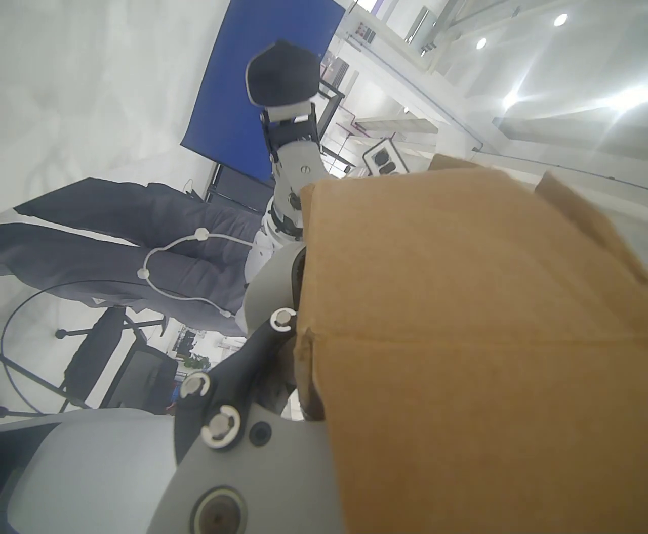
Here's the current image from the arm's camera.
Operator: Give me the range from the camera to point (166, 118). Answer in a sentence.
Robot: Point (166, 118) sits 36.8cm from the camera.
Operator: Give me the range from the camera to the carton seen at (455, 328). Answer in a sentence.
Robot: The carton seen at (455, 328) sits 6.2cm from the camera.
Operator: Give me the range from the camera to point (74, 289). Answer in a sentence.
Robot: Point (74, 289) sits 62.3cm from the camera.
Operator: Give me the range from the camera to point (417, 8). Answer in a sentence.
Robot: Point (417, 8) sits 445.1cm from the camera.
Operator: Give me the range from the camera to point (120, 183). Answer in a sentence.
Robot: Point (120, 183) sits 77.1cm from the camera.
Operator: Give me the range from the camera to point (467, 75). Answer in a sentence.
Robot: Point (467, 75) sits 468.6cm from the camera.
